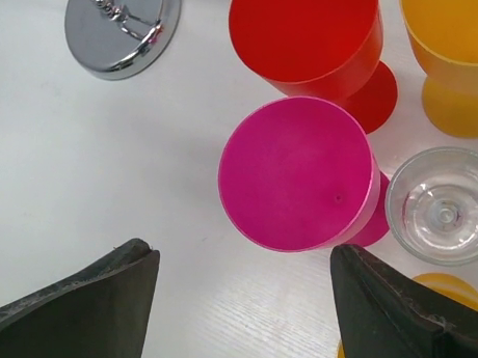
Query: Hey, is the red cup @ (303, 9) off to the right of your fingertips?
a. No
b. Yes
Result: b
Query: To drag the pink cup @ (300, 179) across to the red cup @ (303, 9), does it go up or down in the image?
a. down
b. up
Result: b
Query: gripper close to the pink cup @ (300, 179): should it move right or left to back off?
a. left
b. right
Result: a
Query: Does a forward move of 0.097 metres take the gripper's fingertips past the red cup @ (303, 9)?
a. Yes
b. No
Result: b
